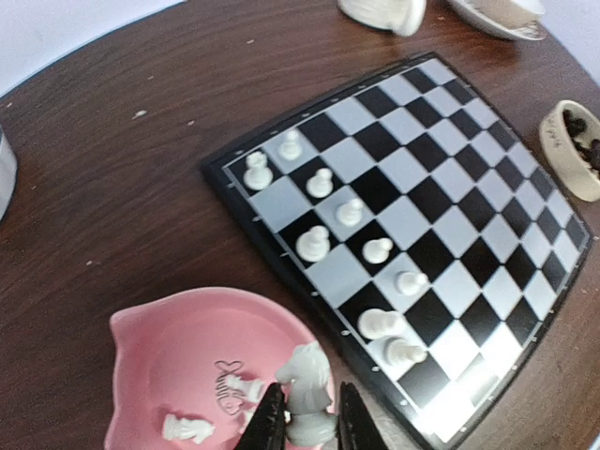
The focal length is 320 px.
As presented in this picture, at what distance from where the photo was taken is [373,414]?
0.628 ft

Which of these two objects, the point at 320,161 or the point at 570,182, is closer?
the point at 320,161

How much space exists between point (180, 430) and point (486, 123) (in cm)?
36.1

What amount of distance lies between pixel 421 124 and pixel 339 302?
17.1 centimetres

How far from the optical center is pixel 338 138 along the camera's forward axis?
9.42 inches

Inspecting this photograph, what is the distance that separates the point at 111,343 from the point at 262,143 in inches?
7.37

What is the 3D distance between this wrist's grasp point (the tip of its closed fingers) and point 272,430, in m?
0.028

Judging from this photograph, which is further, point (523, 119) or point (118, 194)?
point (523, 119)

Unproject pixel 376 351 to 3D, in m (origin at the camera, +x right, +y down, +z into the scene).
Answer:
(0.044, 0.075, 0.191)

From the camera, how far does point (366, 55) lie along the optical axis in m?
0.299

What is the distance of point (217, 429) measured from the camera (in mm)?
169

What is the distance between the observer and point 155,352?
7.07 inches

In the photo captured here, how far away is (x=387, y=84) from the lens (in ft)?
0.875

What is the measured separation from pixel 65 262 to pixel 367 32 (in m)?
0.388

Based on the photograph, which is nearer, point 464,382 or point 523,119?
point 464,382

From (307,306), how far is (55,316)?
19.8 cm

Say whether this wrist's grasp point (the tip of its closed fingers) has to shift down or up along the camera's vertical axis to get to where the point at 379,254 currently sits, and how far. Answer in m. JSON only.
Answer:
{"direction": "up", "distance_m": 0.039}

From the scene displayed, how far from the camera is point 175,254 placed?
0.699 feet

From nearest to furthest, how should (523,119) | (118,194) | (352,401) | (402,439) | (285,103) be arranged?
(352,401), (402,439), (118,194), (285,103), (523,119)

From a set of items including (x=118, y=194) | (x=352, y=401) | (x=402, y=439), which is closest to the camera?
(x=352, y=401)

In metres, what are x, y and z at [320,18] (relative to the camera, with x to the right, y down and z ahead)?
(0.013, -0.258, 0.317)

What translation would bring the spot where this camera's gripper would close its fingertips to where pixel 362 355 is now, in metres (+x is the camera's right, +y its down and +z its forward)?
(0.033, 0.025, 0.096)

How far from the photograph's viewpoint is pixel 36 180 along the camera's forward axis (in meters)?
0.218

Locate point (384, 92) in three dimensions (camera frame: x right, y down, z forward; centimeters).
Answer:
(6.9, -12.9, 26.2)

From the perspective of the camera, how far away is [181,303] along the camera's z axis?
6.65 inches

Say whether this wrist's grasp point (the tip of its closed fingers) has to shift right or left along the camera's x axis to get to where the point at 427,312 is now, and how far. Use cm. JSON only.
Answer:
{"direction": "right", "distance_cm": 8.0}

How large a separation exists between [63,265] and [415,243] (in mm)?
274
